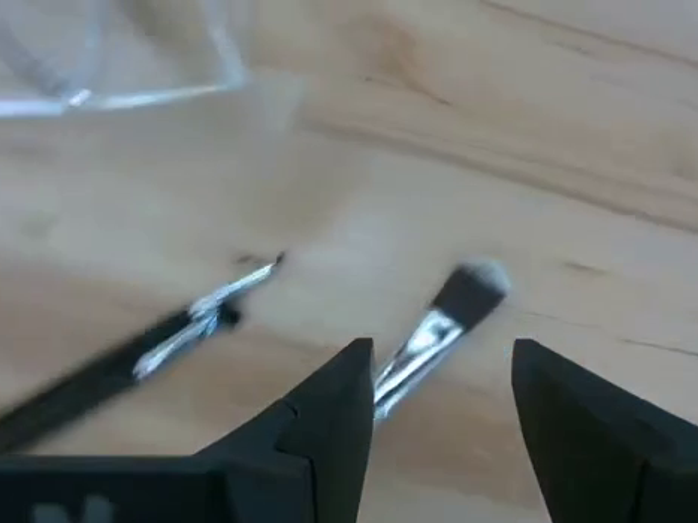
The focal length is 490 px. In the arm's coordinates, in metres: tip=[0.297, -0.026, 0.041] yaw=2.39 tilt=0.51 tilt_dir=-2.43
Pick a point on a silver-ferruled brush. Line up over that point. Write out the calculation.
Silver-ferruled brush: pixel (441, 326)
Spot straight below the gripper: (417, 349)
Error right in the image ~ 0.009 m
Error up in the image ~ 0.008 m
Image right, in the arm's axes = (cos(yaw), sin(yaw)) = (cos(2.39), sin(2.39)) = (-0.731, 0.683)
Image up, in the arm's axes = (-sin(yaw), cos(yaw)) = (-0.683, -0.731)
Move = error right * image right + error up * image up = 0.009 * (-0.731, 0.683) + 0.008 * (-0.683, -0.731) = (-0.012, 0.000) m
New position = tip + move = (0.297, -0.026) + (-0.012, 0.000) = (0.285, -0.026) m
Length of the move = sqrt((-0.012)**2 + 0.000**2) = 0.012 m
Lined up before moving (within 0.02 m)? 0.012 < 0.02, so yes
